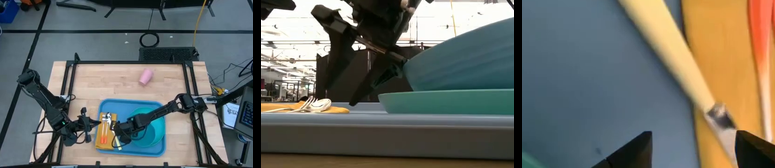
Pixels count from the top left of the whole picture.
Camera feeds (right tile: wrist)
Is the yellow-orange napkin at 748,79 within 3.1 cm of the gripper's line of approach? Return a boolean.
False
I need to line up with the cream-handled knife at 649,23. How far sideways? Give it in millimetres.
Close to 21 mm to the left.
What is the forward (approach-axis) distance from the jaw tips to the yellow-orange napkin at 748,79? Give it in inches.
The yellow-orange napkin at 748,79 is 2.2 in ahead.
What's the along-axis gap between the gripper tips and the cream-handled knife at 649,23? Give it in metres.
That'd be 0.024 m.
